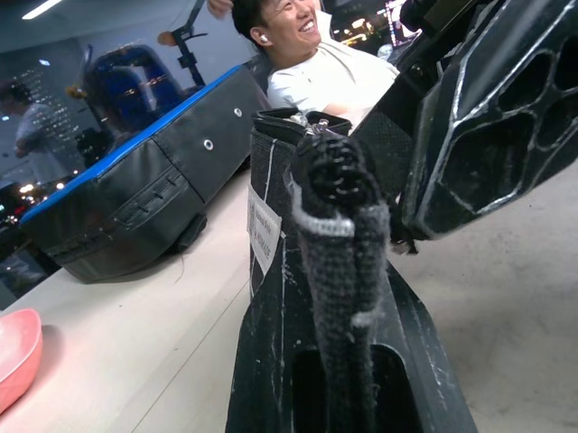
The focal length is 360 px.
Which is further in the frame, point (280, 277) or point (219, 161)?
point (219, 161)

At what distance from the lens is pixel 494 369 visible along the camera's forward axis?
5.68 inches

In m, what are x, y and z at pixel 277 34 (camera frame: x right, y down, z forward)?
(-0.031, -0.464, 0.896)

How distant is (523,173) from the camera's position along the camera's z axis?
0.062 meters

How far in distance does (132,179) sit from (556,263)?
34.2 cm

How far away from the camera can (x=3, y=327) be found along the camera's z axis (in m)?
0.339

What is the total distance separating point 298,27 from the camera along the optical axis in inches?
35.04

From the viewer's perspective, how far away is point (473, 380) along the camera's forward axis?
0.144 meters

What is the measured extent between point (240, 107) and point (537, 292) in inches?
16.36

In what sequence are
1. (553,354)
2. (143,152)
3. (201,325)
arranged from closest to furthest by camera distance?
(553,354)
(201,325)
(143,152)

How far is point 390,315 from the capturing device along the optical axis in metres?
0.064

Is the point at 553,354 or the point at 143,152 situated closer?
the point at 553,354

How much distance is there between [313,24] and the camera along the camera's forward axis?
2.946 feet

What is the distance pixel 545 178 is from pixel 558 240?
0.517ft

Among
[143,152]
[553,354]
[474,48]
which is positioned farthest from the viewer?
[143,152]

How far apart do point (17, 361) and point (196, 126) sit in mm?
292

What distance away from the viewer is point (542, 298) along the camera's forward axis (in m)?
0.163

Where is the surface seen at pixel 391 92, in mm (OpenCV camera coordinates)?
(36, -44, 125)

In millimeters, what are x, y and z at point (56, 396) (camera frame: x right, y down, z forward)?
(-180, 139, 272)

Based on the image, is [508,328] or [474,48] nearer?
[474,48]

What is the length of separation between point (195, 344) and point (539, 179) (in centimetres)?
24.2

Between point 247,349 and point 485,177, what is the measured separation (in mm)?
52

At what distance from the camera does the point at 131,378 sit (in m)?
0.252
